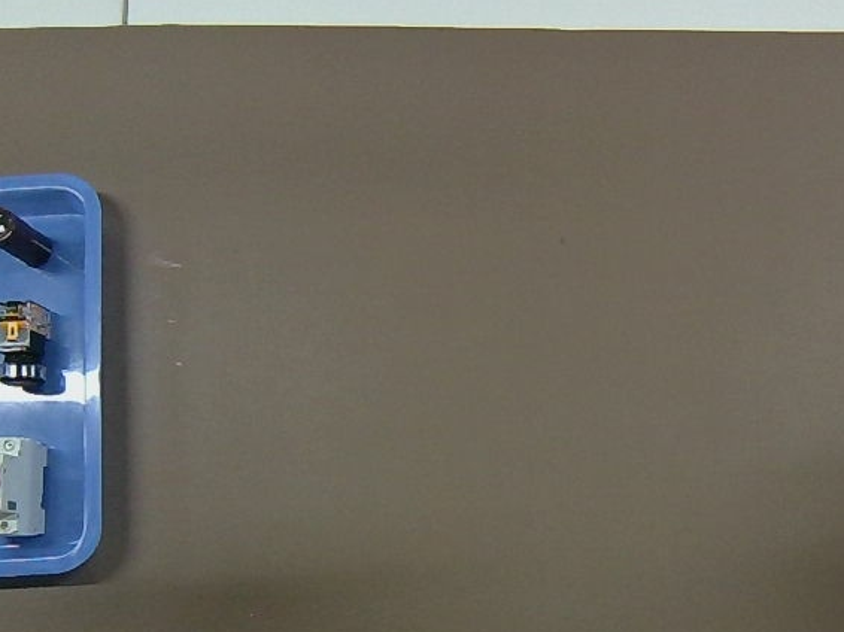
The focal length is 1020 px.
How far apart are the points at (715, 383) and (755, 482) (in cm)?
9.0
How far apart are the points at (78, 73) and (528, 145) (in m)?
0.399
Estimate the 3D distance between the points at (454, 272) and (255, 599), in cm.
32.2
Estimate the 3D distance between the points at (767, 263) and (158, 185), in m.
0.529
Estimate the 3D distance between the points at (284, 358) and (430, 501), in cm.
17.7
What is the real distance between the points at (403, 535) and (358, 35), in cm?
43.9
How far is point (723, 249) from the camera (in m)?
0.877
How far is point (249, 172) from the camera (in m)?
0.885
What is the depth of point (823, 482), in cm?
85.3
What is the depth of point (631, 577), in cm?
84.8
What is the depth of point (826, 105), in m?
0.887
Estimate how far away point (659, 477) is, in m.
0.853
